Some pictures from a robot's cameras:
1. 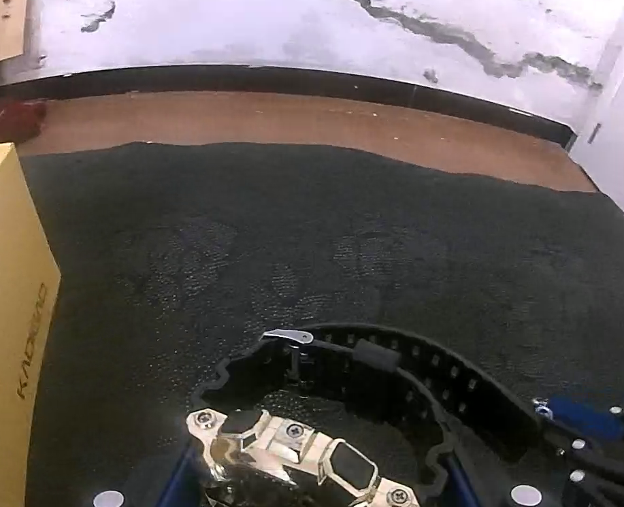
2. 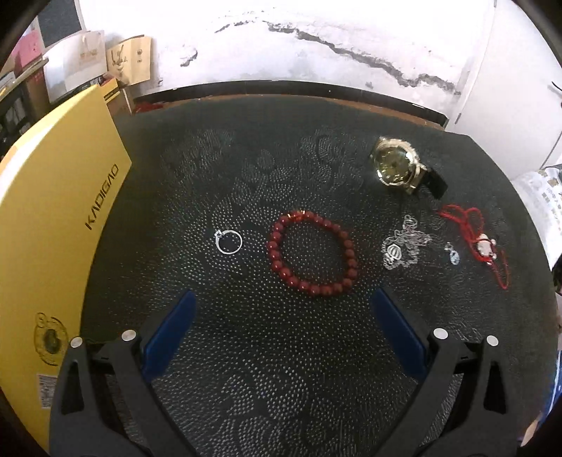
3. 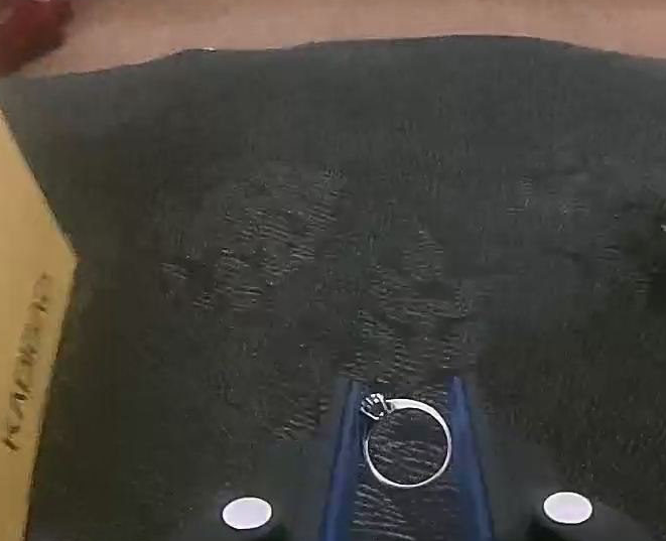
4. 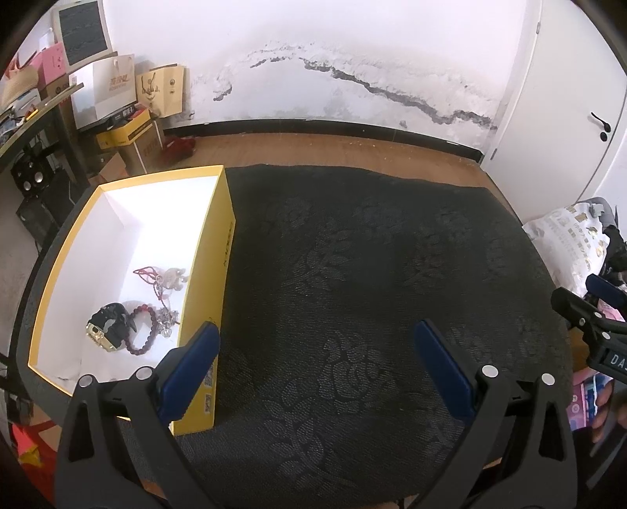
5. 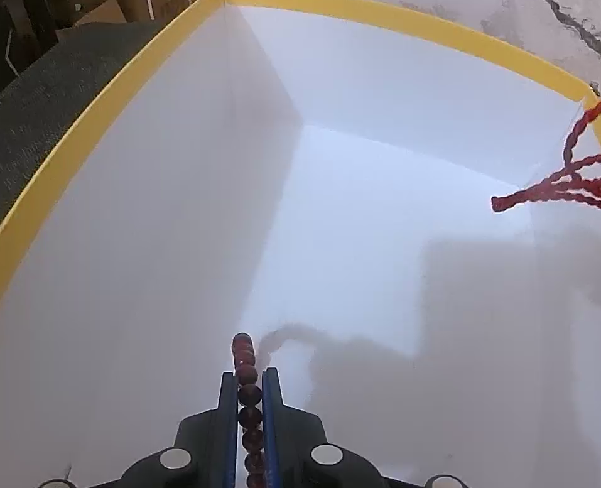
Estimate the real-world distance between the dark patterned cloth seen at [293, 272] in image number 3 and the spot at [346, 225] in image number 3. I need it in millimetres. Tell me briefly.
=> Straight line: 33 mm.
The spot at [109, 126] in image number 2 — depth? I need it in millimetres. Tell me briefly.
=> 141 mm from the camera.
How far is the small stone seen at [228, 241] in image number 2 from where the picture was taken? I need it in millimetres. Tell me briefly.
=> 155 mm.
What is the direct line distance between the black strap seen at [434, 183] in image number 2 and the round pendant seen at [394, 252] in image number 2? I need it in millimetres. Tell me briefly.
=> Around 95 mm.
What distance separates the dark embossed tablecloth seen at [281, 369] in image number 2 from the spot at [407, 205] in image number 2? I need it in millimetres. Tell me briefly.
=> Roughly 179 mm in a straight line.
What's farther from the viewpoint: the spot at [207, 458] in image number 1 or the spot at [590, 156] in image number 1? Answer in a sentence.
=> My answer is the spot at [590, 156] in image number 1.
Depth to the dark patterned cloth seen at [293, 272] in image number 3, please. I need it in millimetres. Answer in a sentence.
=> I'd say 258 mm.
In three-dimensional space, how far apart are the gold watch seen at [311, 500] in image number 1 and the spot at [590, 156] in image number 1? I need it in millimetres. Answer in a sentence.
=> The distance is about 1966 mm.
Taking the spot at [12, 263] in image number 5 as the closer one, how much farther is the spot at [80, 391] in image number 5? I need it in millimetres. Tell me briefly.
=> by 49 mm
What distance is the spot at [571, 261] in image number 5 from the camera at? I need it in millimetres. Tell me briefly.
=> About 191 mm.
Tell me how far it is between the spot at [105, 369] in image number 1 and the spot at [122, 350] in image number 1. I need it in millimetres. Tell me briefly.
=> About 16 mm apart.
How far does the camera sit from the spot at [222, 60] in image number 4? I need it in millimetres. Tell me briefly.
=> 1024 mm or so.
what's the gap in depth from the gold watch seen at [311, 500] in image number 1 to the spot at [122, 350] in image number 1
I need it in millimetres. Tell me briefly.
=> 156 mm behind.
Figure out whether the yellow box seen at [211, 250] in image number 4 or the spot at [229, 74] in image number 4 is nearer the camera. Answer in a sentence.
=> The yellow box seen at [211, 250] in image number 4 is nearer the lens.
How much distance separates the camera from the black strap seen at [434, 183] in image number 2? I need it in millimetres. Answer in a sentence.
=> The depth is 176 mm.
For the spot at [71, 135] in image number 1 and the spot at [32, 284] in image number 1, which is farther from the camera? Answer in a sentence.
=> The spot at [71, 135] in image number 1 is deeper.
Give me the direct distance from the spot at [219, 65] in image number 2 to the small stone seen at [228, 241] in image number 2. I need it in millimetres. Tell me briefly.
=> roughly 1449 mm
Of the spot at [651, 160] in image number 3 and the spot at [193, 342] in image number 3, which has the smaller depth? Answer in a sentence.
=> The nearer one is the spot at [193, 342] in image number 3.
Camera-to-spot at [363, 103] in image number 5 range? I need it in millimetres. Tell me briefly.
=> 247 mm from the camera.
